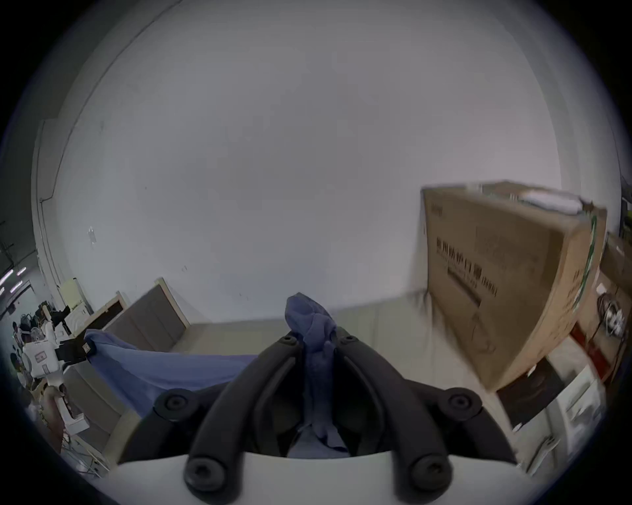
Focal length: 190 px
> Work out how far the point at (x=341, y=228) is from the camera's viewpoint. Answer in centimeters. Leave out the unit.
75.5
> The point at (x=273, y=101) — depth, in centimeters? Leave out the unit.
57.8
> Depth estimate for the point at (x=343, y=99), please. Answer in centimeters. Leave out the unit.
56.0
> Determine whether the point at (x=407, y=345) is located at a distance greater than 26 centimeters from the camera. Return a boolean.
true
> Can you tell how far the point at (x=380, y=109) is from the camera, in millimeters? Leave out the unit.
561
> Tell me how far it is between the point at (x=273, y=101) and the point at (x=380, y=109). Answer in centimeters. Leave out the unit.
42.7
